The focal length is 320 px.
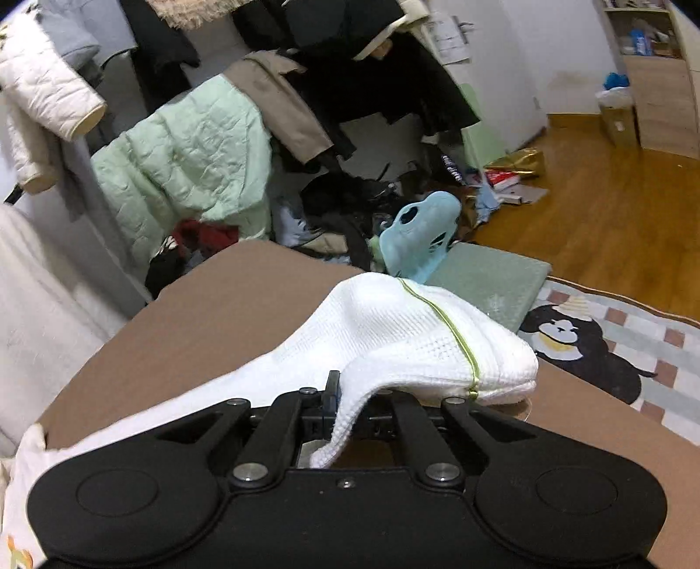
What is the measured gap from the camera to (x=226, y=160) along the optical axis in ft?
2.424

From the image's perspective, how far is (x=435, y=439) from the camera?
7.1cm

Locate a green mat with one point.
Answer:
[490,280]

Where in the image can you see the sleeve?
[407,333]

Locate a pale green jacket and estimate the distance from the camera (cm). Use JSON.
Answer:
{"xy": [188, 158], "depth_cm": 70.1}

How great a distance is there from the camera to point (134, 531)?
35 millimetres

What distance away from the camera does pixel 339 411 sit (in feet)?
0.342

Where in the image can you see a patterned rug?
(613, 333)

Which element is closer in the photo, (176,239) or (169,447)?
(169,447)

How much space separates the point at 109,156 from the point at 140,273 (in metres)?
0.343

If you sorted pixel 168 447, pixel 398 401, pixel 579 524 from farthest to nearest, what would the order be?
1. pixel 398 401
2. pixel 168 447
3. pixel 579 524

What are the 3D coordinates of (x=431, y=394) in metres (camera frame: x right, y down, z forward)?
(0.030, 0.029, 0.109)

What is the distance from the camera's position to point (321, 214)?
3.322ft

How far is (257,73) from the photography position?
2.270ft

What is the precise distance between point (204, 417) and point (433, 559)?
0.227 feet

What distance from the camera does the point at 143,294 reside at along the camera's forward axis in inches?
30.63

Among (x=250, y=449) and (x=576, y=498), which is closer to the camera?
(x=576, y=498)

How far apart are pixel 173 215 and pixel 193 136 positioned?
225 millimetres

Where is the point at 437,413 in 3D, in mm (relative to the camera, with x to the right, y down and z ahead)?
(27, 31, 91)

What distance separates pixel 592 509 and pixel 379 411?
0.071 metres

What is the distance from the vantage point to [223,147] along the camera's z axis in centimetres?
72.3
